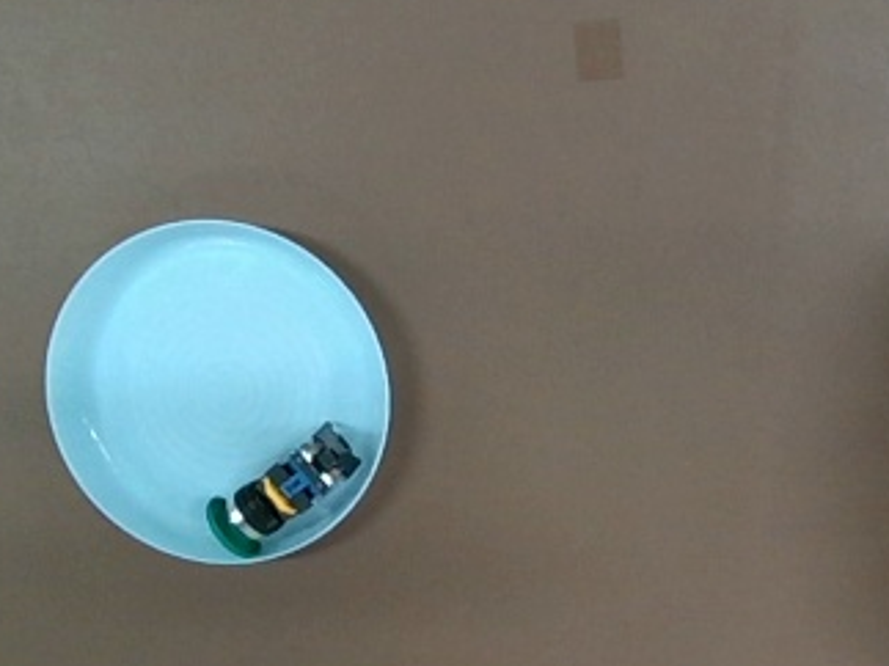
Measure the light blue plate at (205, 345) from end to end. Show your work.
Real span ≈ 18.3 cm
Edge pixels: (218, 221), (218, 562)
Span in pixels = 562 − 221 = 341 px
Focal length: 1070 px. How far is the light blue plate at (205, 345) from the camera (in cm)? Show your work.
Depth = focal length × real span / span in pixels = 1070 × 18.3 / 341 = 57.4 cm
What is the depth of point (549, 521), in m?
0.588
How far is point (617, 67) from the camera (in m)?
0.546
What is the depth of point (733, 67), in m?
0.544
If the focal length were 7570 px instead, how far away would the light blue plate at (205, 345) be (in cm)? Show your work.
Depth = focal length × real span / span in pixels = 7570 × 18.3 / 341 = 406.2 cm
